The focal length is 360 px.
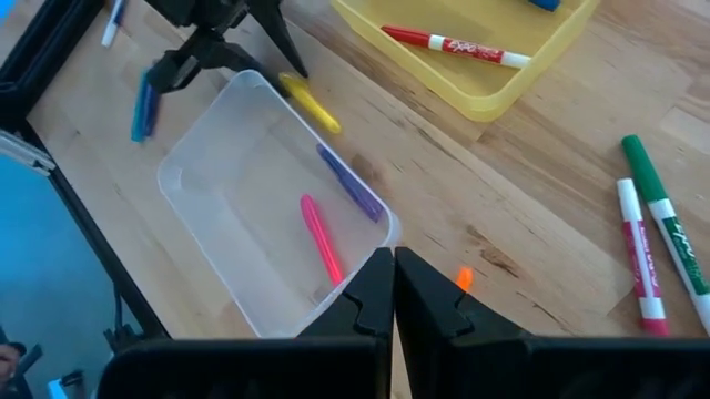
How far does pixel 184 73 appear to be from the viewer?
1.034ft

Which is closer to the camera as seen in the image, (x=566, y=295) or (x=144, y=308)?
(x=566, y=295)

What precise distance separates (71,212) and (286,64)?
32.2cm

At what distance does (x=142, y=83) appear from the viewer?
1.369 feet

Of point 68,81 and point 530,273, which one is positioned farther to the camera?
point 68,81

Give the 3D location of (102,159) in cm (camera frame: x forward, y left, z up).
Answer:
(42.9, 30.9, 5.1)

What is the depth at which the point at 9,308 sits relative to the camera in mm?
1675

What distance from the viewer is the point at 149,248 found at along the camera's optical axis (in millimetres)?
381

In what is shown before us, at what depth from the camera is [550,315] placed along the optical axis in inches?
9.72

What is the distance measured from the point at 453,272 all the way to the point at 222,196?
0.228 meters

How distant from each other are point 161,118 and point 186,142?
13.7cm

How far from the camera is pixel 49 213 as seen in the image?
17.38 inches

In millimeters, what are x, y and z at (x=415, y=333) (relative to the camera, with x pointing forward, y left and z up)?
(78, -12, -28)

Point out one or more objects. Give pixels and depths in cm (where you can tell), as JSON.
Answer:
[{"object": "red marker", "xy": [450, 47], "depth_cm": 28.9}, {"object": "purple marker", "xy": [354, 184]}, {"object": "pink marker", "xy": [320, 237], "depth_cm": 30.4}]

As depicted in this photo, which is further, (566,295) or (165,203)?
(165,203)

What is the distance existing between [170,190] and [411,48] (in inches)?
9.43

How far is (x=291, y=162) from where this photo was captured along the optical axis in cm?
33.5

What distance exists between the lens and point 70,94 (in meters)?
0.471
